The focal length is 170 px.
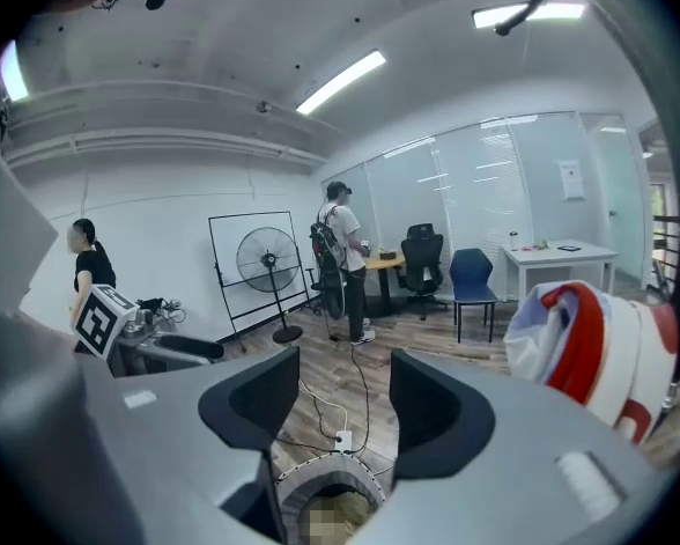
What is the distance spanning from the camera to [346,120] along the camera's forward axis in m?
2.496

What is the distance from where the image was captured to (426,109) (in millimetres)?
1735

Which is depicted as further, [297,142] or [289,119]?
[297,142]

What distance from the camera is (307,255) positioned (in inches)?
129.36

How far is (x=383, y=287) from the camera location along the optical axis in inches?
92.38

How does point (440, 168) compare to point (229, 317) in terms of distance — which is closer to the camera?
point (440, 168)

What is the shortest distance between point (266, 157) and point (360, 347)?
3.321m

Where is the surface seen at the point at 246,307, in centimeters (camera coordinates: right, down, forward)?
(-138.2, 52.3, 241.6)

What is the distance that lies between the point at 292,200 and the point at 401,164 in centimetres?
200.5

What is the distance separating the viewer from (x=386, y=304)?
237.6cm

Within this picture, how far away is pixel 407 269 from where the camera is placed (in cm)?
200.6

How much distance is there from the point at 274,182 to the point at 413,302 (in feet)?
10.042

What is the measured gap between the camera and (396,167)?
230.4 centimetres

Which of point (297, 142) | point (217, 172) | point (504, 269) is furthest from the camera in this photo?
point (297, 142)

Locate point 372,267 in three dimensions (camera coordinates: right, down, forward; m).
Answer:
(0.380, -0.053, 1.993)

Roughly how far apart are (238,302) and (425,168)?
3262 millimetres

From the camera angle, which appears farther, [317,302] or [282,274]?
[317,302]

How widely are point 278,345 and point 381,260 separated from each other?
1715 mm

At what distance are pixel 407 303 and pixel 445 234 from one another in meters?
1.150

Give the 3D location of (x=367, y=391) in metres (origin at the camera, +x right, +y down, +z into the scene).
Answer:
(0.196, 0.882, 1.148)

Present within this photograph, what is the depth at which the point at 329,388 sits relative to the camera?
1.245 meters

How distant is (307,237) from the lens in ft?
10.784

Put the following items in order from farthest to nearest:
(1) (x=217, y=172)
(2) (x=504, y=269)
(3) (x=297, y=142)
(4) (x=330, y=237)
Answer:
(3) (x=297, y=142) → (1) (x=217, y=172) → (2) (x=504, y=269) → (4) (x=330, y=237)
